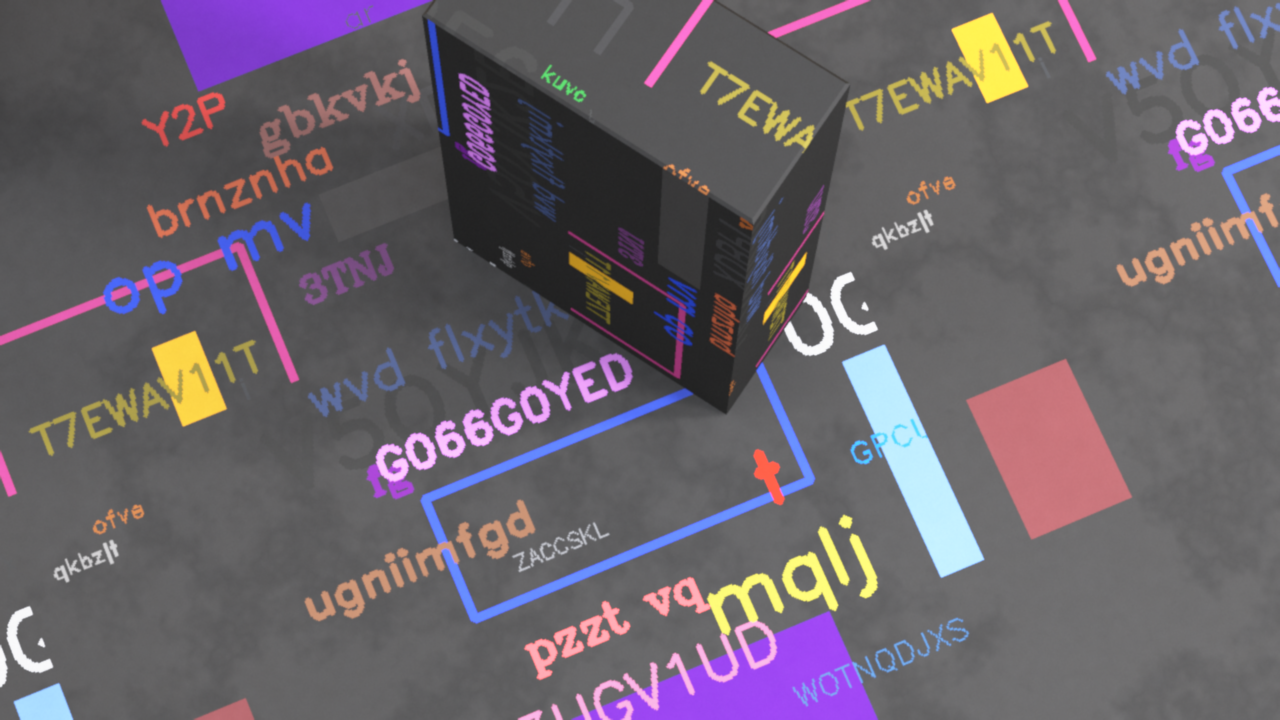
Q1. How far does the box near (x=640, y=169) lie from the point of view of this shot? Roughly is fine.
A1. 0.75 metres

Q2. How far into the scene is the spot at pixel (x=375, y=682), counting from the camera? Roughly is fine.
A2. 0.87 metres

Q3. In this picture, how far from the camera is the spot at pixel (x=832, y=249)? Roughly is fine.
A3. 0.91 metres

